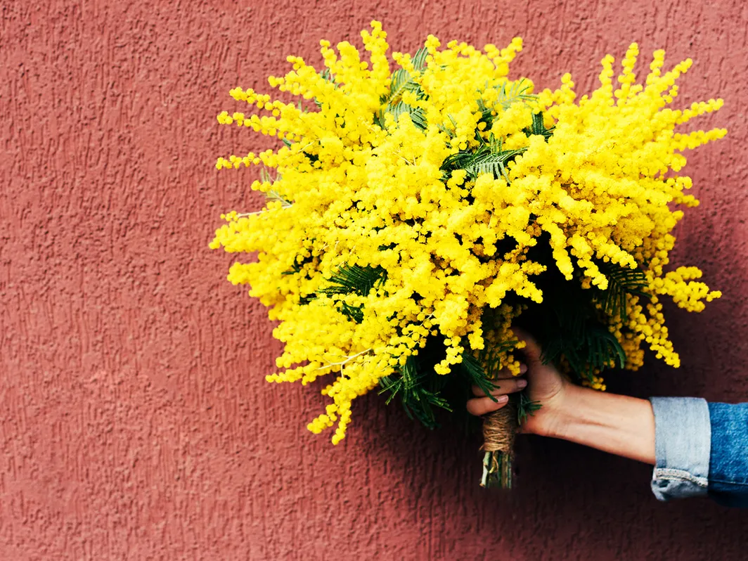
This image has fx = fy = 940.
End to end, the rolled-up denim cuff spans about 10.2 cm.
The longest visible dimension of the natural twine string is 5.3 cm.
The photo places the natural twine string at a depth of 95.8 cm.
